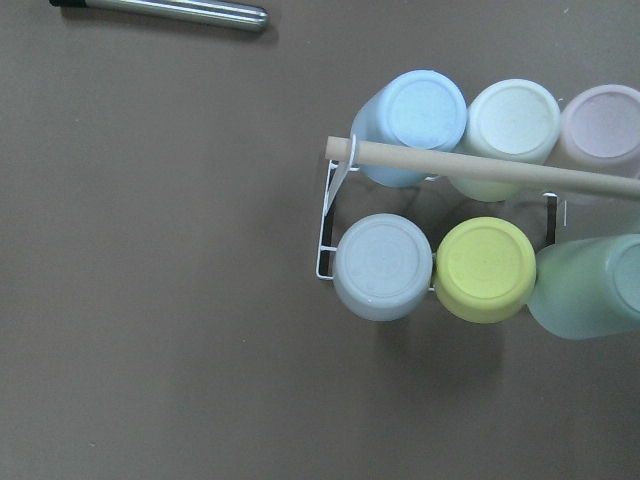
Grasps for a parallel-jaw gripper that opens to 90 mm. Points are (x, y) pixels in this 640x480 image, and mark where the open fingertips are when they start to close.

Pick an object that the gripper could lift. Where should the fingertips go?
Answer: [[347, 213], [406, 332]]

